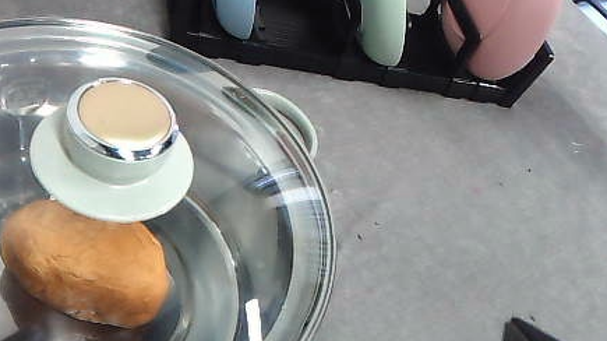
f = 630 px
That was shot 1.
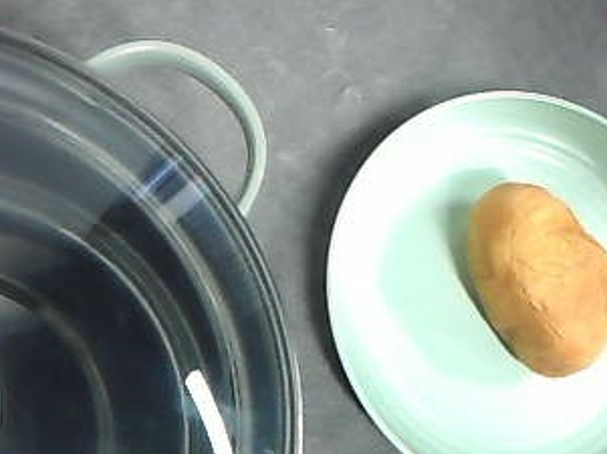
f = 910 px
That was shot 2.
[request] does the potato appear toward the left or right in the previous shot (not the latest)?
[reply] left
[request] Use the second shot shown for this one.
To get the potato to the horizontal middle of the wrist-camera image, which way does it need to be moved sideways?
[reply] left
